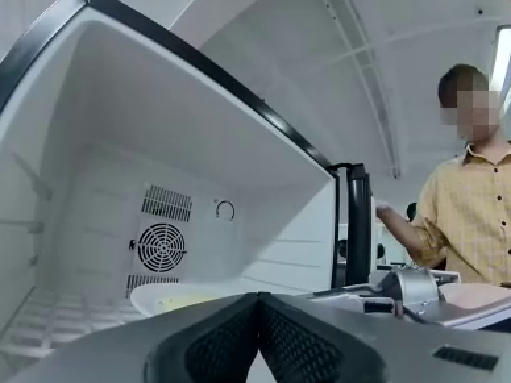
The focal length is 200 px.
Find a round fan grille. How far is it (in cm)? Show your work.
Location: (162, 248)
Edge pixels: (138, 247), (185, 247)
Apparent span = 185 − 138 = 47 px
Physical span ≈ 7.6 cm
Distance = focal length × physical span ÷ apparent span = 200 × 7.6 ÷ 47 = 32.3 cm
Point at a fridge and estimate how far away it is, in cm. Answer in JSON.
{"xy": [79, 128], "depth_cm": 18.1}
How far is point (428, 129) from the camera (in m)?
2.719
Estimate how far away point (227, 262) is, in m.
0.393
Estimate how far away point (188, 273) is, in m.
0.333
